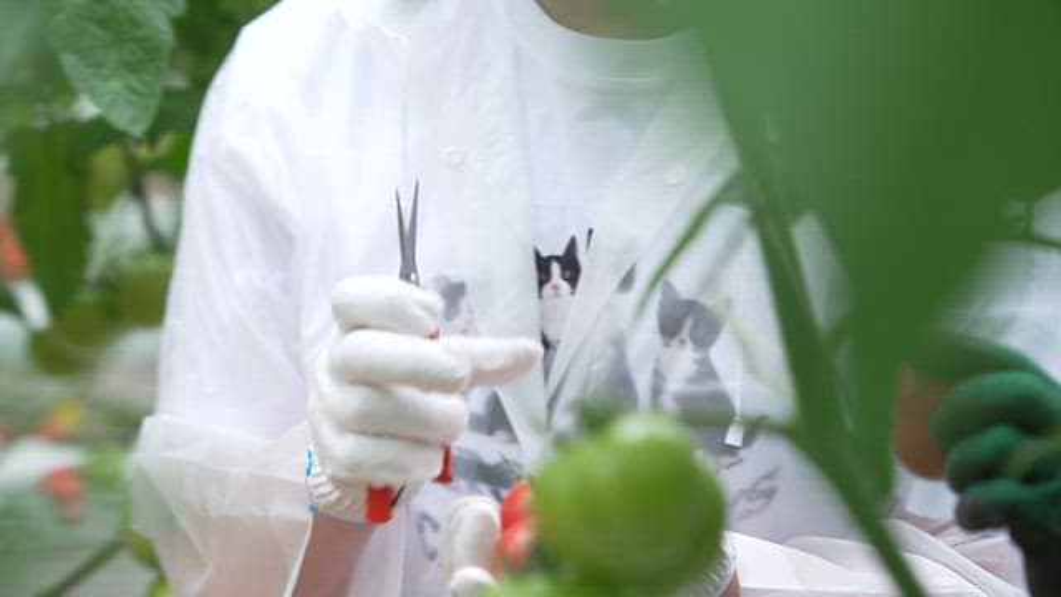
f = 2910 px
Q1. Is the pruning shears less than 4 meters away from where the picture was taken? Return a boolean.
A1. True

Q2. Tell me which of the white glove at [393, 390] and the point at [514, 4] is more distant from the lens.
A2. point at [514, 4]

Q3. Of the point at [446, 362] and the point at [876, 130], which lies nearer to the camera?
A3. point at [876, 130]

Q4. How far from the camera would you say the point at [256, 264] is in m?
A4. 1.99

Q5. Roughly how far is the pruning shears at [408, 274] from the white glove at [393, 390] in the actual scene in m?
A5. 0.19

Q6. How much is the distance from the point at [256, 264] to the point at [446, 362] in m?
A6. 0.51

